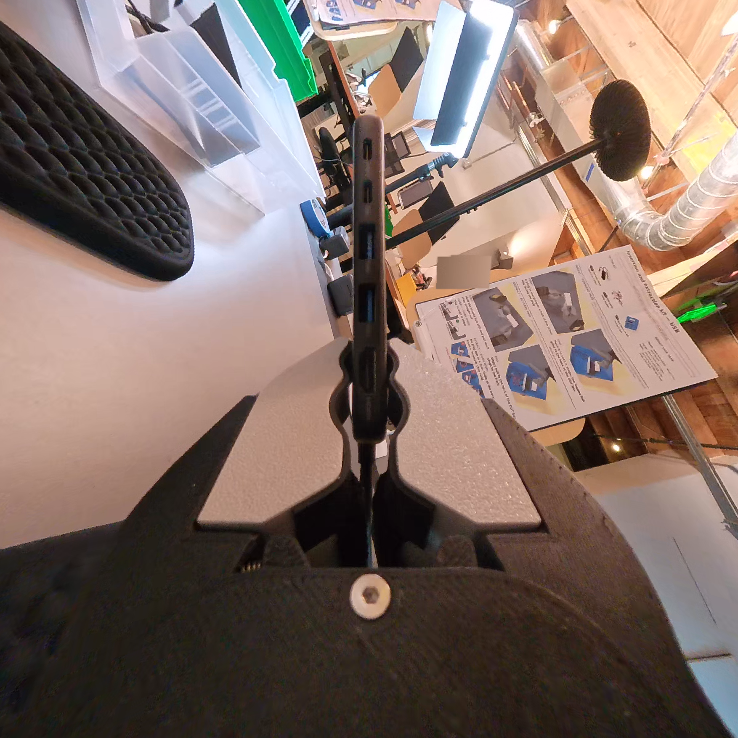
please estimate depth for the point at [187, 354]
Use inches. roughly 11.2 in
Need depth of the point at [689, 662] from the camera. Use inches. roughly 139.3 in
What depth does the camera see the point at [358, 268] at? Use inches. roughly 4.4 in
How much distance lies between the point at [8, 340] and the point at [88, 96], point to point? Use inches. roughly 9.4 in
